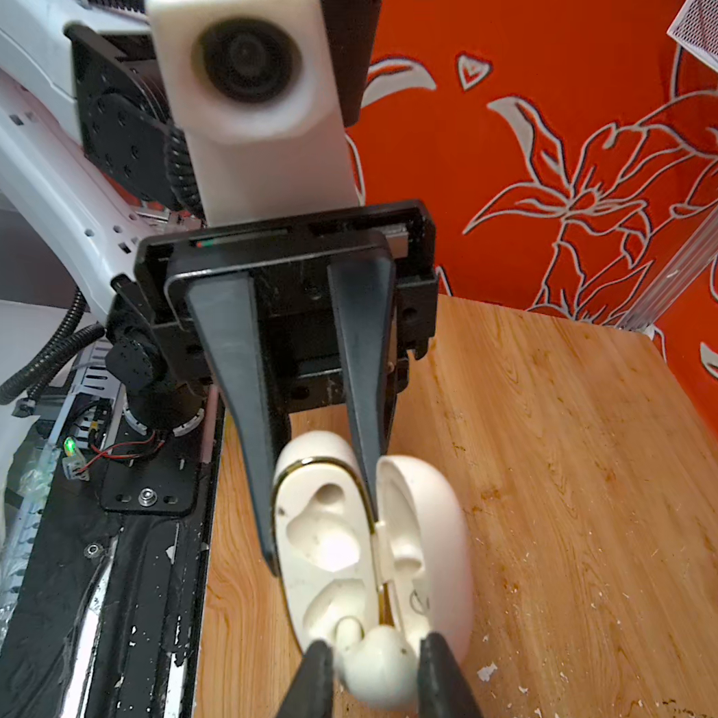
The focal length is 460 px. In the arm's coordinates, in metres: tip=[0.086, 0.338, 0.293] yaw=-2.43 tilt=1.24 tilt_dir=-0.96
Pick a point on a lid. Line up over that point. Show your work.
Lid: pixel (375, 580)
Where the gripper would land: (365, 666)
Gap right in the image ~ 0.002 m
Gap up in the image ~ 0.017 m
Image right, in the arm's axes = (cos(yaw), sin(yaw)) = (cos(-2.43), sin(-2.43)) = (-0.757, -0.653)
Image up, in the arm's axes = (-sin(yaw), cos(yaw)) = (0.653, -0.757)
Move = gap right * image right + gap up * image up = 0.002 * (-0.757, -0.653) + 0.017 * (0.653, -0.757) = (0.010, -0.014) m
Goal = tip + move = (0.086, 0.338) + (0.010, -0.014) = (0.096, 0.324) m
Length of the move = sqrt(0.010**2 + (-0.014)**2) = 0.017 m
Lined up before the move (within 0.02 m)? 0.017 < 0.02, so yes
